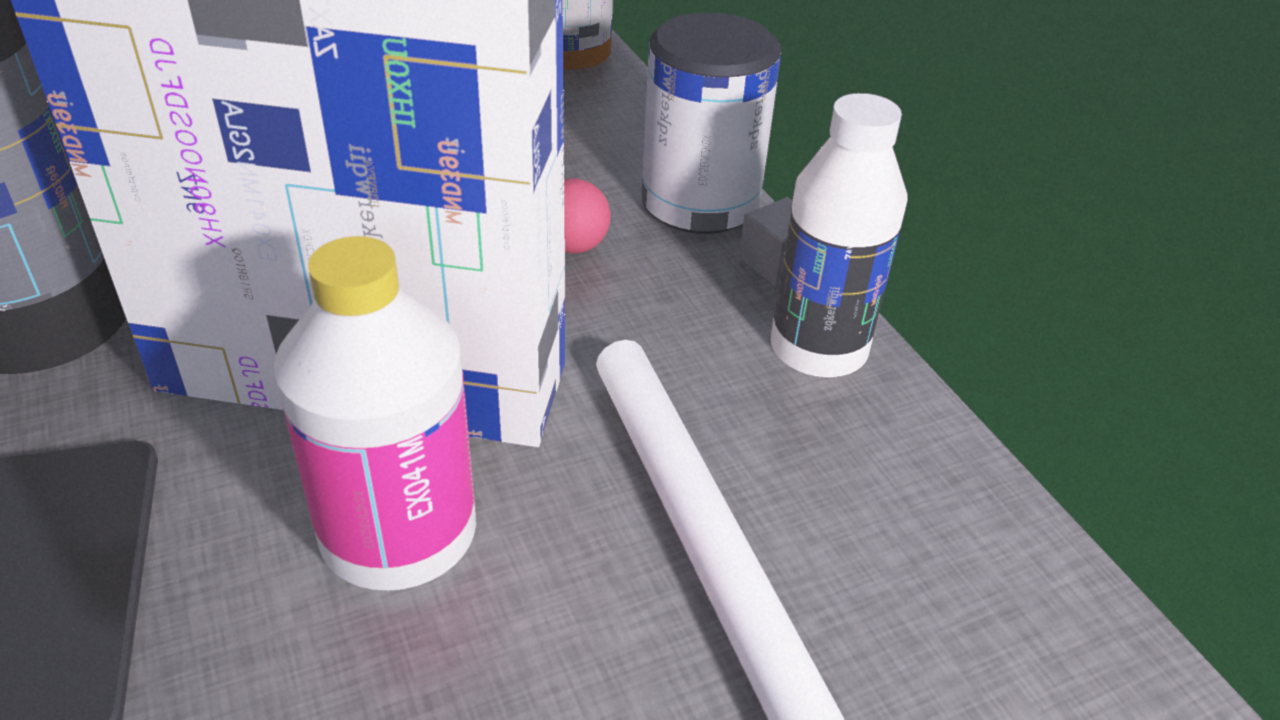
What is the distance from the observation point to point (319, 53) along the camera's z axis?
38.8 cm

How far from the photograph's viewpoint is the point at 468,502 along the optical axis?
1.482 ft

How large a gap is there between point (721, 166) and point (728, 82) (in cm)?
5.3

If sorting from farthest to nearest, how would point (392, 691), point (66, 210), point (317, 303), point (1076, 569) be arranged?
point (66, 210) → point (1076, 569) → point (392, 691) → point (317, 303)

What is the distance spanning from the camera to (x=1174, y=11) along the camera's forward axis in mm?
3250

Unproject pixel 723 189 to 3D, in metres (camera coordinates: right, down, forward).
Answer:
(0.049, -0.099, 0.622)

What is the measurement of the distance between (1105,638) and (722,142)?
0.32 meters

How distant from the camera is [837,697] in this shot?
41.9cm

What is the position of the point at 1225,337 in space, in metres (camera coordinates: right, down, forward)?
(1.148, -0.044, 2.098)

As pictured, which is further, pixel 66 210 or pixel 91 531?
pixel 66 210

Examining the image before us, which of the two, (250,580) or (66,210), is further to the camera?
(66,210)

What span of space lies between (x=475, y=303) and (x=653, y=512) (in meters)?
0.12

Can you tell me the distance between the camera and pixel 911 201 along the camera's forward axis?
94.89 inches

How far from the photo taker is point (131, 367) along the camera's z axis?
540 mm

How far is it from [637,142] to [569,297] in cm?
17.3

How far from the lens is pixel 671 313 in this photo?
23.21 inches

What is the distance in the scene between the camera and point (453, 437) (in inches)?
16.36
